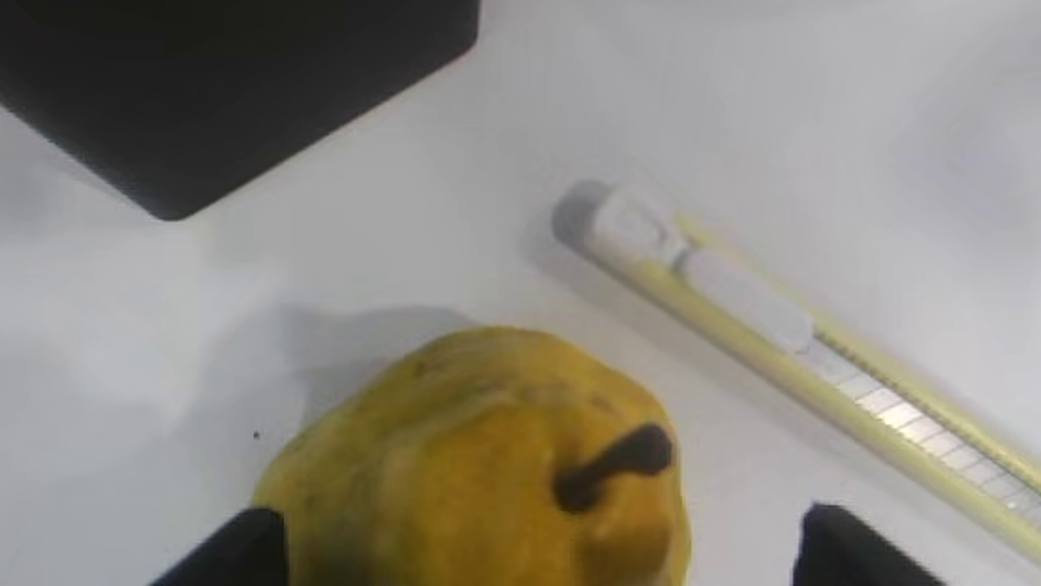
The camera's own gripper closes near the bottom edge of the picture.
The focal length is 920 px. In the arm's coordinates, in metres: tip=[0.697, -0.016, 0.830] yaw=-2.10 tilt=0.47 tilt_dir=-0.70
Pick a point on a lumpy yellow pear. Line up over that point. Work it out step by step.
Lumpy yellow pear: pixel (487, 549)
Spot straight below the gripper: (541, 574)
Gap right in the picture ≈ -0.009 m
Gap up in the picture ≈ 0.007 m
Picture right, in the arm's axes = (cos(yaw), sin(yaw)) = (cos(-2.10), sin(-2.10)) = (-0.505, -0.863)
Picture up, in the arm's axes = (-sin(yaw), cos(yaw)) = (0.863, -0.505)
Move = gap right × picture right + gap up × picture up = -0.009 × (-0.505, -0.863) + 0.007 × (0.863, -0.505) = (0.011, 0.004) m
New position = tip + move = (0.697, -0.016) + (0.011, 0.004) = (0.708, -0.012) m
Distance to move = √(0.011² + 0.004²) = 0.012 m
Already lined up (within 0.02 m)? 0.012 < 0.02, so yes
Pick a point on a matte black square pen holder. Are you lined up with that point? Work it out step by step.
Matte black square pen holder: pixel (205, 23)
Spot straight below the gripper: (541, 574)
Gap right in the picture ≈ -0.046 m
Gap up in the picture ≈ 0.072 m
Picture right, in the arm's axes = (cos(yaw), sin(yaw)) = (cos(-2.10), sin(-2.10)) = (-0.505, -0.863)
Picture up, in the arm's axes = (-sin(yaw), cos(yaw)) = (0.863, -0.505)
Move = gap right × picture right + gap up × picture up = -0.046 × (-0.505, -0.863) + 0.072 × (0.863, -0.505) = (0.085, 0.003) m
New position = tip + move = (0.697, -0.016) + (0.085, 0.003) = (0.782, -0.013) m
Distance to move = √(0.085² + 0.003²) = 0.085 m
Lined up (within 0.02 m)? 0.085 ≥ 0.02, so no
